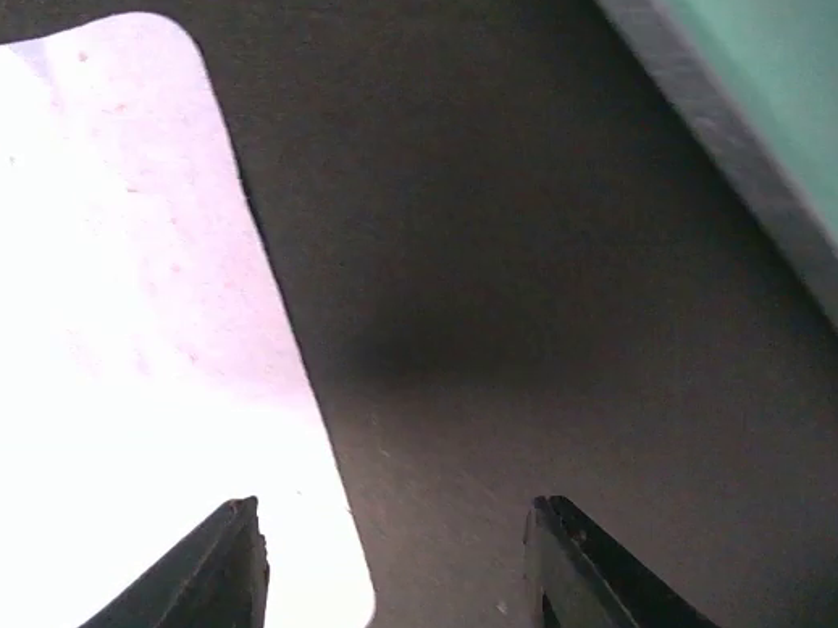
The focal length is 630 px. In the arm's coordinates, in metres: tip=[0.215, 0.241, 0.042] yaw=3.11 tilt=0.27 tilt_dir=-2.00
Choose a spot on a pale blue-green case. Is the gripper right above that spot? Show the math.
Pale blue-green case: at (774, 66)
Going straight down, the gripper lands at: (378, 436)
Gap right in the image ≈ 0.076 m
Gap up in the image ≈ 0.071 m
Image right, in the arm's axes = (cos(yaw), sin(yaw)) = (cos(3.11), sin(3.11)) = (-1.000, 0.032)
Image up, in the arm's axes = (-sin(yaw), cos(yaw)) = (-0.032, -1.000)
Move = gap right × image right + gap up × image up = 0.076 × (-1.000, 0.032) + 0.071 × (-0.032, -1.000) = (-0.078, -0.069) m
Goal = tip + move = (0.215, 0.241) + (-0.078, -0.069) = (0.137, 0.172) m
Distance to move = √((-0.078)² + (-0.069)²) = 0.104 m
Lined up (within 0.02 m)? 0.104 ≥ 0.02, so no
